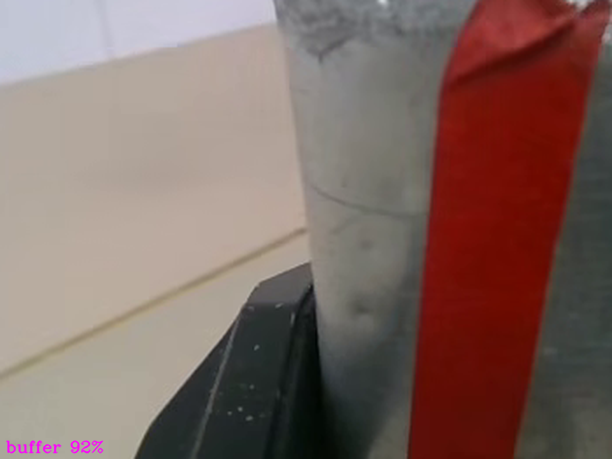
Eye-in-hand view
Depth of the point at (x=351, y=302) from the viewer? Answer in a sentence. It's about 6.3 cm away.
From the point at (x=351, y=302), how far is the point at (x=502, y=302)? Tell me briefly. 1.5 cm
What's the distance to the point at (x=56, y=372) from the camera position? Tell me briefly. Roughly 27.8 cm from the viewpoint.
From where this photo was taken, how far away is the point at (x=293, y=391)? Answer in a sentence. The camera is 6.8 cm from the point at (x=293, y=391).
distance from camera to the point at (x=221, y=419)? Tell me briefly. 6.5 cm, roughly.
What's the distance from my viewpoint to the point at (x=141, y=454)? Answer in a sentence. I'd say 6.5 cm.
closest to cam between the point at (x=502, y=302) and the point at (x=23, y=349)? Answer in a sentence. The point at (x=502, y=302) is closest.
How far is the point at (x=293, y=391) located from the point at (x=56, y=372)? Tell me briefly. Estimated: 23.3 cm.
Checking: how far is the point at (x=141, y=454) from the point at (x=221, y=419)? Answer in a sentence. I'd say 0.8 cm.
